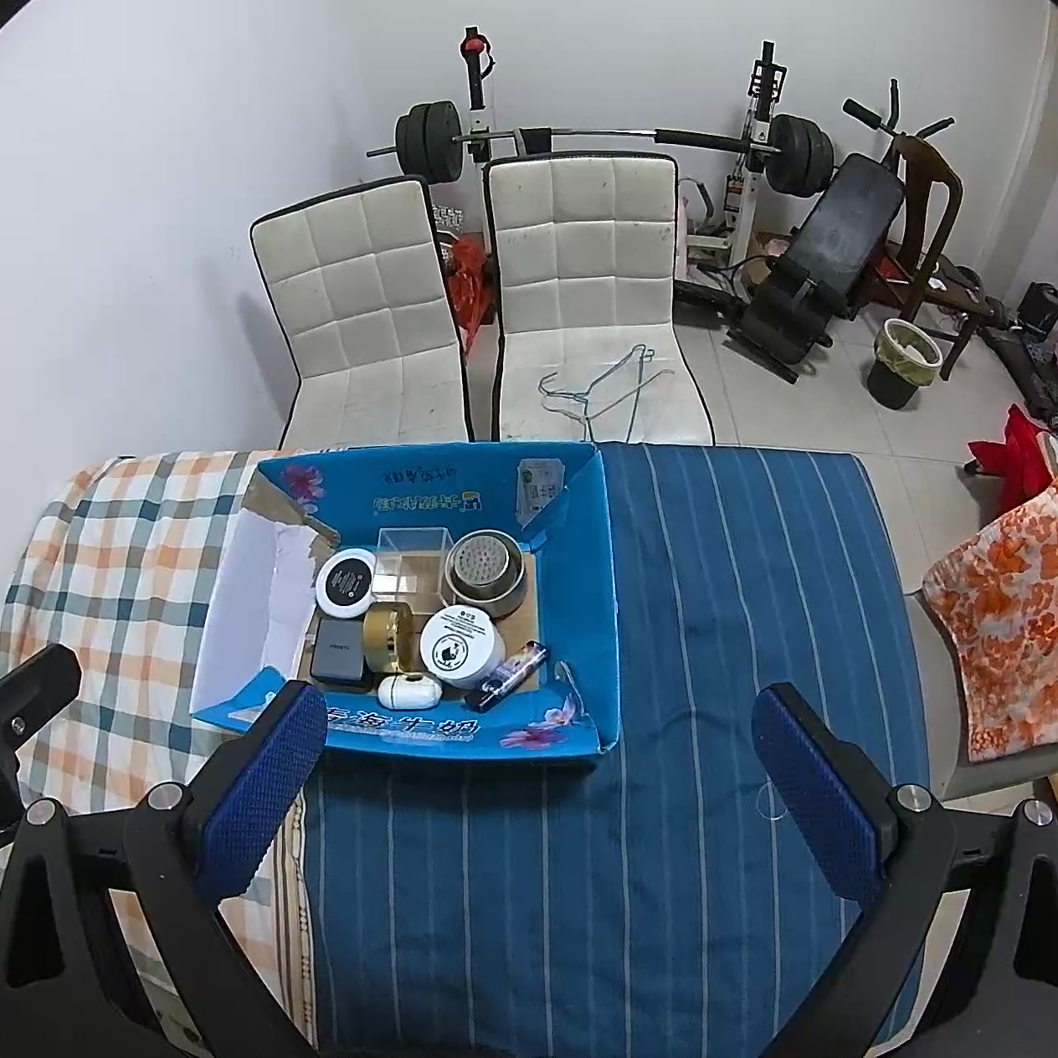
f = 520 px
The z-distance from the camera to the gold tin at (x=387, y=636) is 42 centimetres.
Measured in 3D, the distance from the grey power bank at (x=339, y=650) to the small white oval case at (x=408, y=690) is 8 centimetres.
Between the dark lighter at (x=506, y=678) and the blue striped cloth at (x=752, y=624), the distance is 24 centimetres.
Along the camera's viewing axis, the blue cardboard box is 42 centimetres out.
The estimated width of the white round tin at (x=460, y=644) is 7 centimetres.
